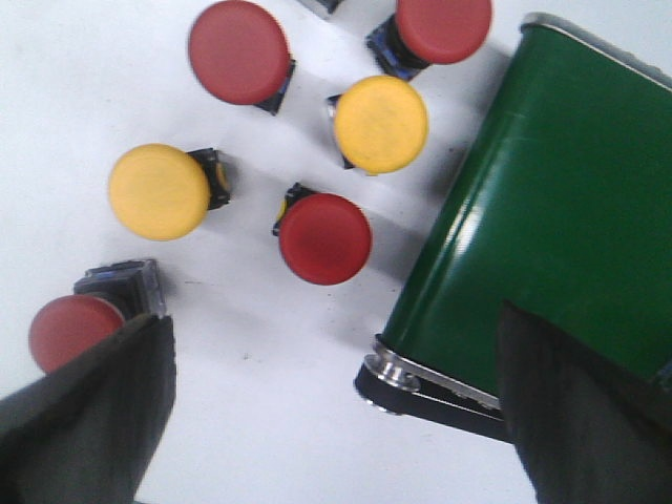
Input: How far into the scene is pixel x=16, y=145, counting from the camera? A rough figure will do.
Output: I'd estimate 264 mm.
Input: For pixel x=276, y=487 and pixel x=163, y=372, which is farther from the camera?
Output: Pixel x=276, y=487, by depth.
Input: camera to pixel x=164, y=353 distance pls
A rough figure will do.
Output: Depth: 105 mm.
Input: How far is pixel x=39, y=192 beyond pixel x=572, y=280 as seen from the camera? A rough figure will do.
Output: About 42 mm.
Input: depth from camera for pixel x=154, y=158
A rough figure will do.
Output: Roughly 198 mm from the viewpoint.
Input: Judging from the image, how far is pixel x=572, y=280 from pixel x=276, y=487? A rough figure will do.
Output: About 205 mm apart.
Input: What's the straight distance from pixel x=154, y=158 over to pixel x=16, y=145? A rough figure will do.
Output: Approximately 115 mm.
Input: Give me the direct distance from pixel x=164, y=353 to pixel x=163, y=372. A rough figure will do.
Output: Straight line: 4 mm.
